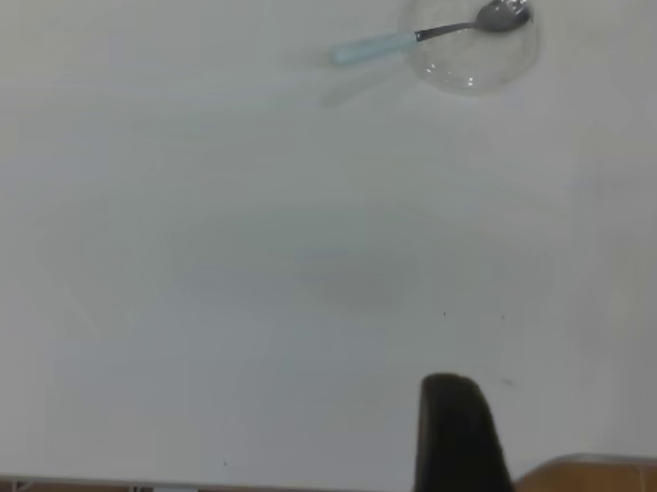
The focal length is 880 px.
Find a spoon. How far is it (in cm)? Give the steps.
Position in the image: (503, 15)
Edge pixels: (331, 50), (529, 9)
Span in pixels = √((529 − 331)² + (50 − 9)²) = 202 px
Physical span ≈ 13.0 cm
Distance from the camera = focal length × physical span / span in pixels = 880 × 13.0 / 202 = 56.6 cm
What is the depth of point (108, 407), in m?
0.470
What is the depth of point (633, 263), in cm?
49.8
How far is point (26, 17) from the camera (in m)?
0.579
